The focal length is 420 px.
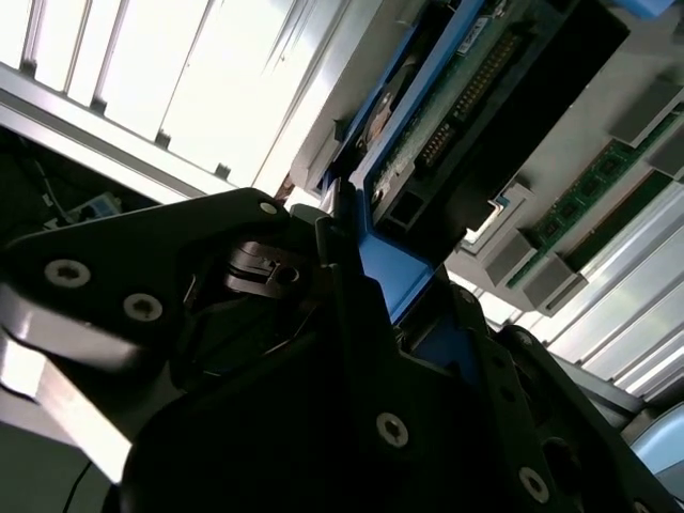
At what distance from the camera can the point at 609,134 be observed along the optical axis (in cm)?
24.8

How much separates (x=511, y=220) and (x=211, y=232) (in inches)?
8.83

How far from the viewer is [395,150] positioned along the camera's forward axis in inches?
5.74

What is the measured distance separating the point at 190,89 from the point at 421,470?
0.243 m

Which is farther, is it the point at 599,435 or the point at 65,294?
the point at 599,435

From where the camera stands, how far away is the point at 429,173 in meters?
0.120

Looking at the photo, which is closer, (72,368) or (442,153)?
(72,368)

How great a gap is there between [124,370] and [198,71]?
0.218 metres

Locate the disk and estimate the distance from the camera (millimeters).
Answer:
[454,90], 119 millimeters

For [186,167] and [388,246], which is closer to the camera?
[388,246]

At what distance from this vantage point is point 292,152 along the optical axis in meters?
0.264

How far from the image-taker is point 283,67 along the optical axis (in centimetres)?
23.9

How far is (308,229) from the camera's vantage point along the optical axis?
12.1 cm

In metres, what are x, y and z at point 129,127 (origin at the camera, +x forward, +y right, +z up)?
(0.255, -0.128, 0.077)

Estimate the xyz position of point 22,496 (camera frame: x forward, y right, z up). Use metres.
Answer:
(0.802, -0.608, -0.464)

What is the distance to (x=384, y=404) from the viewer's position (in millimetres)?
69

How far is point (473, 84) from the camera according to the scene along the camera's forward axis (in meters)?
0.113

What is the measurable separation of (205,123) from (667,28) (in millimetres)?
259
